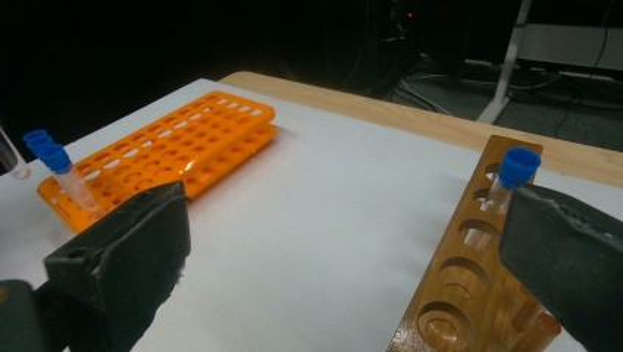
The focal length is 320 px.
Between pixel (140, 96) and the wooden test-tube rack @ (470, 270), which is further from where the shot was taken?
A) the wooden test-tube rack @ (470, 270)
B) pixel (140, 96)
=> B)
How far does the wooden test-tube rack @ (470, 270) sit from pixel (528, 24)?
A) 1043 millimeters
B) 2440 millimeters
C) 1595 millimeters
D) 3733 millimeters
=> C)
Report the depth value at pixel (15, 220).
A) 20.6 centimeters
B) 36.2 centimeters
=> B)
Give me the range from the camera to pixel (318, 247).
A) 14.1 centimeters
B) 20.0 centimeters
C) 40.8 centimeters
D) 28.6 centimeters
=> D)
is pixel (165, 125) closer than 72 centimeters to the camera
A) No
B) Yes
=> B)
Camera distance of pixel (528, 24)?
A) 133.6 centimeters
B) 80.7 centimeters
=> A)
